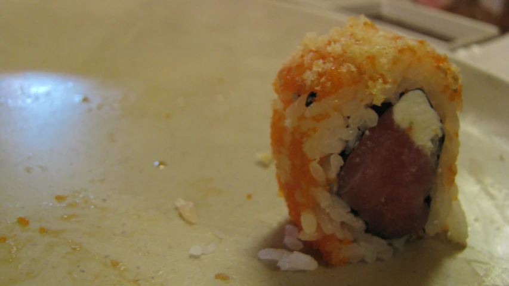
- the food residue @ 289,260 depth from viewpoint: 0.111 m
- depth at the white filling: 0.110 m
- real distance the white filling @ 418,119 to the food residue @ 289,260: 0.034 m
